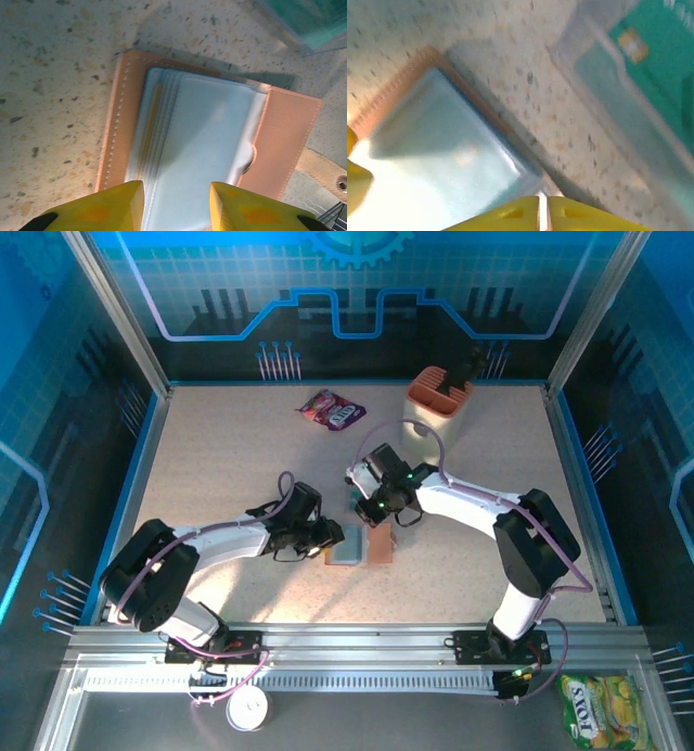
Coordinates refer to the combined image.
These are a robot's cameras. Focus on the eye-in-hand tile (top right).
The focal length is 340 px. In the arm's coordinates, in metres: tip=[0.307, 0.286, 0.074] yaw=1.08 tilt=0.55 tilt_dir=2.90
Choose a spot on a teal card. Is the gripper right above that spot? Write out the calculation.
Teal card: pixel (692, 111)
Spot straight below the gripper: (562, 174)
Gap right in the picture ≈ 0.050 m
Gap up in the picture ≈ 0.028 m
Picture right, in the arm's axes = (cos(yaw), sin(yaw)) = (cos(1.08), sin(1.08)) = (0.471, 0.882)
Picture up, in the arm's axes = (-sin(yaw), cos(yaw)) = (-0.882, 0.471)
Move = gap right × picture right + gap up × picture up = 0.050 × (0.471, 0.882) + 0.028 × (-0.882, 0.471) = (-0.001, 0.057) m
New position = tip + move = (0.307, 0.286) + (-0.001, 0.057) = (0.306, 0.343) m
Distance to move = √((-0.001)² + 0.057²) = 0.057 m
Lined up (within 0.02 m)? 0.057 ≥ 0.02, so no
